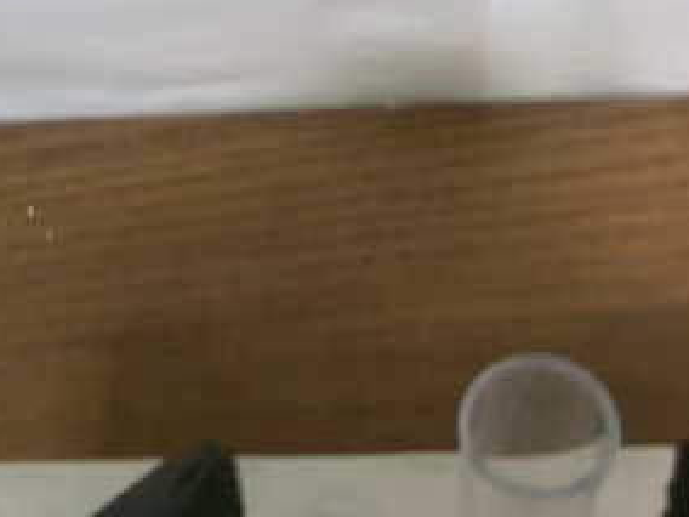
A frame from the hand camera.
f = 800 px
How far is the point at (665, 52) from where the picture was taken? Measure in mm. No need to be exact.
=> 243 mm
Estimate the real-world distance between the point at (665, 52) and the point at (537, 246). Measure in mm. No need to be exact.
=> 77 mm
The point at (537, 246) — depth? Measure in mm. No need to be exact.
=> 237 mm
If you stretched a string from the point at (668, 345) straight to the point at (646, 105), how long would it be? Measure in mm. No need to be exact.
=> 89 mm
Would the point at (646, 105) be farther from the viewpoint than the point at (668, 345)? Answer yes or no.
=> yes
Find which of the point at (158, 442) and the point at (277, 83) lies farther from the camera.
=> the point at (277, 83)
